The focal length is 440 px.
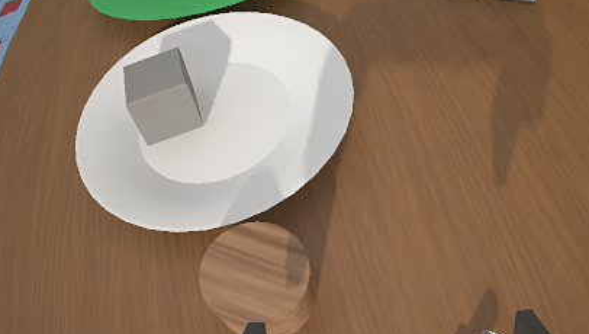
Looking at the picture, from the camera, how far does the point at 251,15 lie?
0.32 meters

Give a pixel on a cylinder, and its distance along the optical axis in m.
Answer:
(258, 279), 0.191 m

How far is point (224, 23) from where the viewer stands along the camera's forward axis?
323mm

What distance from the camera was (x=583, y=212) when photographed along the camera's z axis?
0.21 metres

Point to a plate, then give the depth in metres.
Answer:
(245, 132), 0.274 metres

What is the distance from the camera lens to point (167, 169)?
0.27m

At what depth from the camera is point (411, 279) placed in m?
0.21

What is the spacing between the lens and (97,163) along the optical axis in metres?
0.26

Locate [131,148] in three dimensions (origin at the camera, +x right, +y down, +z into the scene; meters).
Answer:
(-0.106, -0.011, 0.276)

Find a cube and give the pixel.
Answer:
(161, 96)

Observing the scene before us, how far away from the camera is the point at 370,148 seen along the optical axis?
0.26m

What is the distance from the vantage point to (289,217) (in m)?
0.24
